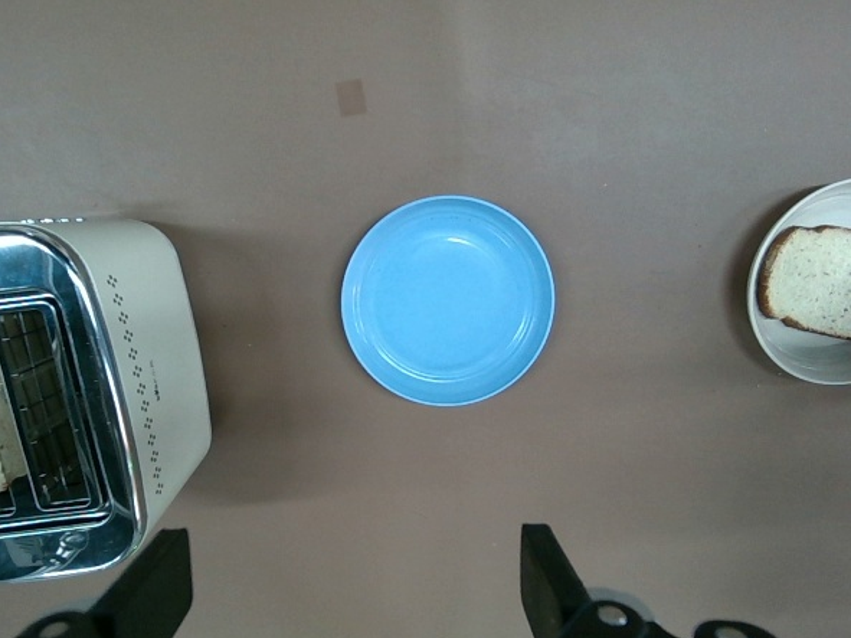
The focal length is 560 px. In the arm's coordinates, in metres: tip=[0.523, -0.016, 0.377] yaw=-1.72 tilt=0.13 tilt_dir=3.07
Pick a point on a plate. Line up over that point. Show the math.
Plate: pixel (449, 298)
Spot straight below the gripper: (379, 305)
Offset right in the image ≈ 0.067 m
Offset up in the image ≈ 0.005 m
Image right, in the arm's axes = (cos(yaw), sin(yaw)) = (cos(-1.72), sin(-1.72)) = (-0.149, -0.989)
Image up, in the arm's axes = (-sin(yaw), cos(yaw)) = (0.989, -0.149)
Move = offset right · image right + offset up · image up = 0.067 · (-0.149, -0.989) + 0.005 · (0.989, -0.149) = (-0.005, -0.067) m
Goal = tip + move = (0.523, -0.016) + (-0.005, -0.067) = (0.518, -0.083) m
Distance to move = √((-0.005)² + (-0.067)²) = 0.067 m
Already lined up (within 0.02 m)? 0.067 ≥ 0.02, so no
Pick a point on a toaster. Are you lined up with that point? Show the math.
Toaster: pixel (71, 303)
Spot straight below the gripper: (379, 305)
Offset right in the image ≈ -0.193 m
Offset up in the image ≈ 0.038 m
Image right, in the arm's axes = (cos(yaw), sin(yaw)) = (cos(-1.72), sin(-1.72)) = (-0.149, -0.989)
Image up, in the arm's axes = (-sin(yaw), cos(yaw)) = (0.989, -0.149)
Move = offset right · image right + offset up · image up = -0.193 · (-0.149, -0.989) + 0.038 · (0.989, -0.149) = (0.066, 0.185) m
Goal = tip + move = (0.523, -0.016) + (0.066, 0.185) = (0.589, 0.169) m
Distance to move = √(0.066² + 0.185²) = 0.196 m
Lined up (within 0.02 m)? 0.196 ≥ 0.02, so no
